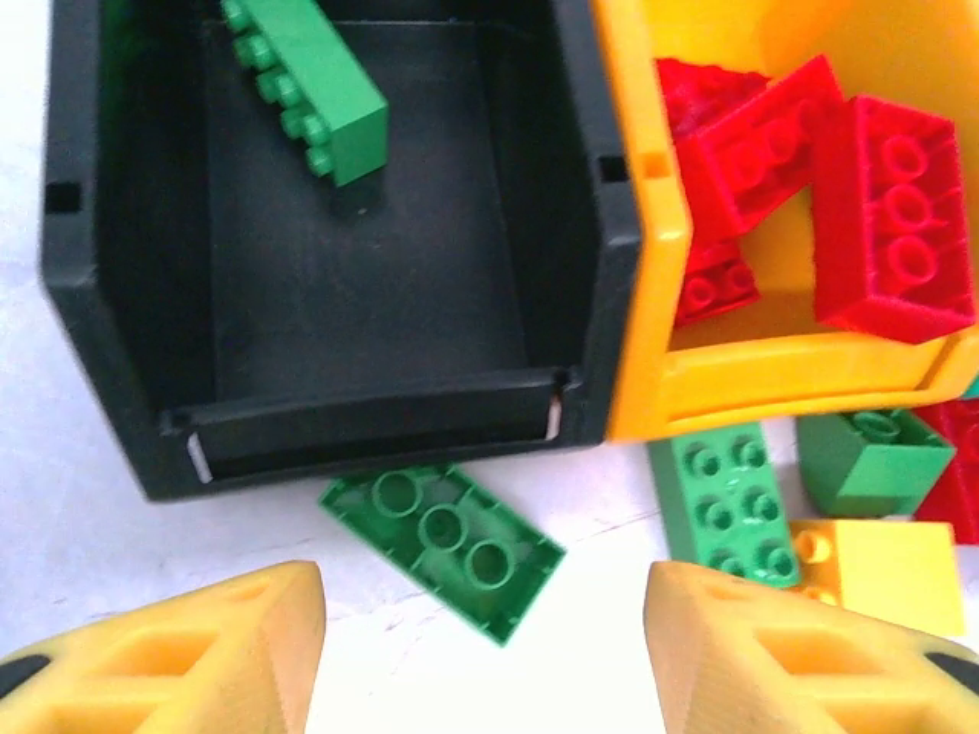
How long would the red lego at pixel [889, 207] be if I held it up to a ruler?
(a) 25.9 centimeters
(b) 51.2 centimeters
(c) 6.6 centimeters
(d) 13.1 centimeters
c

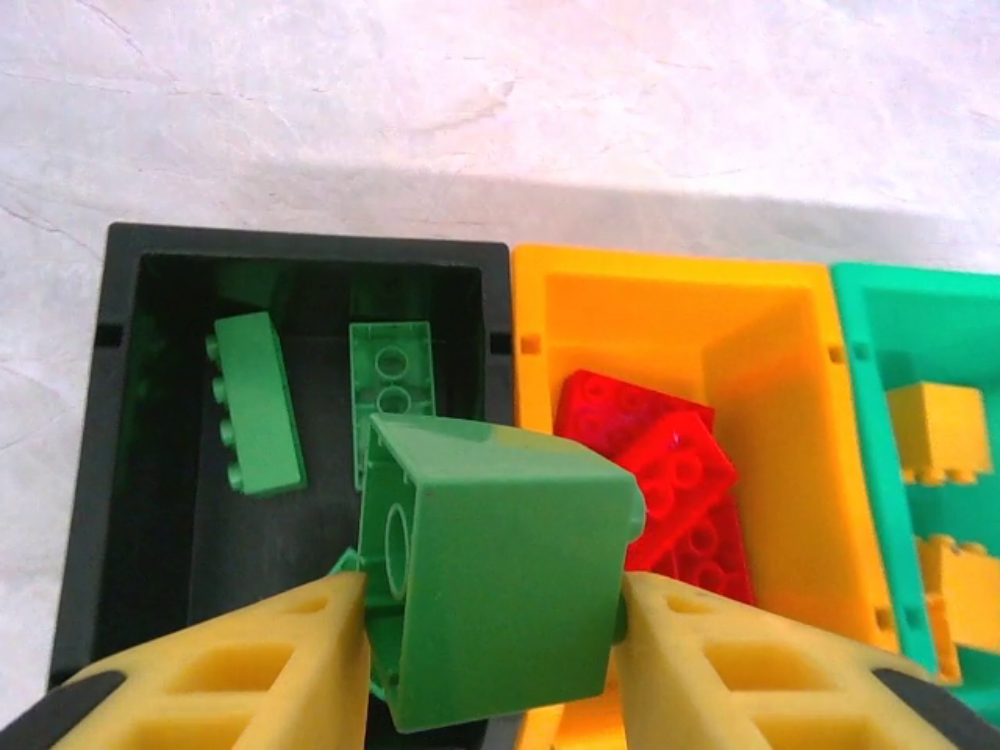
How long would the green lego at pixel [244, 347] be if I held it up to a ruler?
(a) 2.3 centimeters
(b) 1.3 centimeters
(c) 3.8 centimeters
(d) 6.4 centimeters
d

